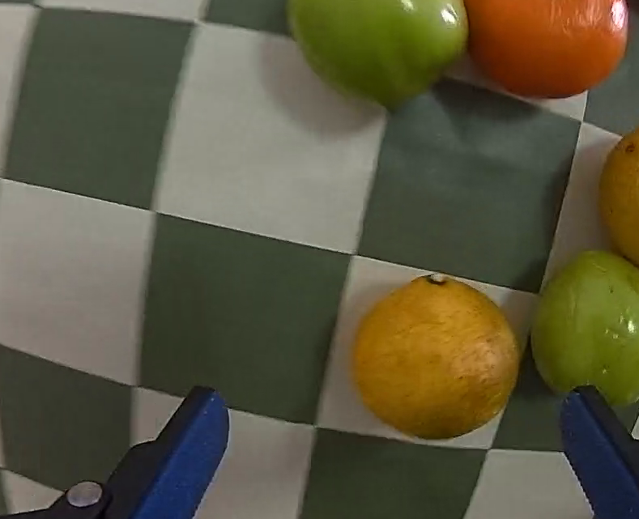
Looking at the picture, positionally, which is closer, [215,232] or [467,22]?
[467,22]

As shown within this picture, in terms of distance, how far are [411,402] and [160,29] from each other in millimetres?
159

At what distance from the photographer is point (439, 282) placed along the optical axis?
16.2cm

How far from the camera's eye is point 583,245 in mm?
180

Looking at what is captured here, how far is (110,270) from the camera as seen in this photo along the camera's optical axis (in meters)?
0.181

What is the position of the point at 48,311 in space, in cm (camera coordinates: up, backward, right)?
(-2.1, -18.4, -11.4)

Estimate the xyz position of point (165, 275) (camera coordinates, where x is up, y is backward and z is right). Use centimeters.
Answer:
(-0.6, -18.2, -5.8)

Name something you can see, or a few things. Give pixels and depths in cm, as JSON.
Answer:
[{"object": "yellow lemon", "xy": [436, 357], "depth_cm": 14.6}, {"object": "green-and-white checked table", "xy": [64, 109], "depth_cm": 17.0}, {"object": "green apple", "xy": [597, 326], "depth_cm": 15.0}, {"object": "orange", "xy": [544, 13], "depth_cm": 12.7}]

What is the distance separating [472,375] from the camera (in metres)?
0.145

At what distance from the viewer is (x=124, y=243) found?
0.588 ft

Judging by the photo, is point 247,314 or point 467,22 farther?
point 247,314

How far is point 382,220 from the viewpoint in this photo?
178mm

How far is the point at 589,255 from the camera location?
0.164 metres

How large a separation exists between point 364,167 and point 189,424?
0.358 feet

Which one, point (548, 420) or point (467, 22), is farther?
point (548, 420)

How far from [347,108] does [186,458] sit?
0.127m

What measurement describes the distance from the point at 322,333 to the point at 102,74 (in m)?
0.131

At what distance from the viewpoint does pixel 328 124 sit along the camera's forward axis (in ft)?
0.564
